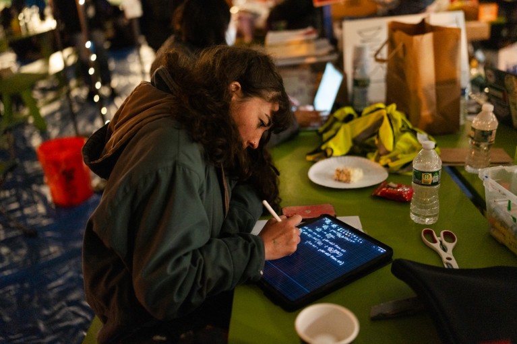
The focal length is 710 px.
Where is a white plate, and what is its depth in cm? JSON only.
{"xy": [347, 161], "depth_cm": 208.1}
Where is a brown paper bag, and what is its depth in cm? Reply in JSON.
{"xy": [424, 74], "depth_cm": 216.3}
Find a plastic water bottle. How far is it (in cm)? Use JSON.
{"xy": [426, 185], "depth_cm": 168.7}
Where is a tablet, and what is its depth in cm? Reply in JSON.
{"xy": [321, 263], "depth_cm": 159.1}
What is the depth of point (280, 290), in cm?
152.2
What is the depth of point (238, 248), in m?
1.547
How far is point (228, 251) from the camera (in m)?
1.533
